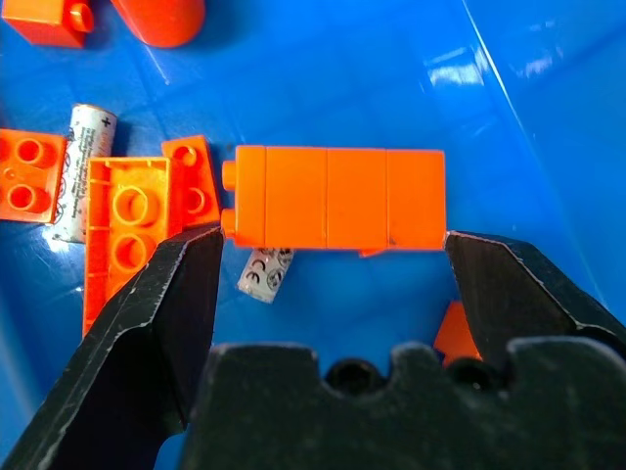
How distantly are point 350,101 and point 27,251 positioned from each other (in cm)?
12.5

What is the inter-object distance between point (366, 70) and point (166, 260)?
110 mm

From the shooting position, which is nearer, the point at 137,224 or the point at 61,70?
the point at 137,224

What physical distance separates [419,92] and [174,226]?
0.102 metres

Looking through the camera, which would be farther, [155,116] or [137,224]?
[155,116]

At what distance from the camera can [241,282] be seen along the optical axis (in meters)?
0.127

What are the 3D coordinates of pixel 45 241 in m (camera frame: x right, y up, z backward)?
(-0.090, -0.002, -0.130)

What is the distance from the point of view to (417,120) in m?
0.145

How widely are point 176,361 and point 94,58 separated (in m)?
0.123

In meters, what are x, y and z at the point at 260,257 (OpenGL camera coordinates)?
(-0.016, -0.007, -0.128)

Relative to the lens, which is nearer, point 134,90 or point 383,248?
point 383,248

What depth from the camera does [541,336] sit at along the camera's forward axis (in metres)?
0.067

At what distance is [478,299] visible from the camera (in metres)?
0.089

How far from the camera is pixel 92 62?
0.449ft

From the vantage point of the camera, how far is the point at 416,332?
13.7 cm

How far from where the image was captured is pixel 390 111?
5.68 inches

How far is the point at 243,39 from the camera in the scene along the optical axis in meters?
0.143

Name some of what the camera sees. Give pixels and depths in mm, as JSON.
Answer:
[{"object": "hollow orange brick", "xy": [129, 225], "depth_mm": 113}, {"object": "long orange block", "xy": [333, 199], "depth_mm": 107}]
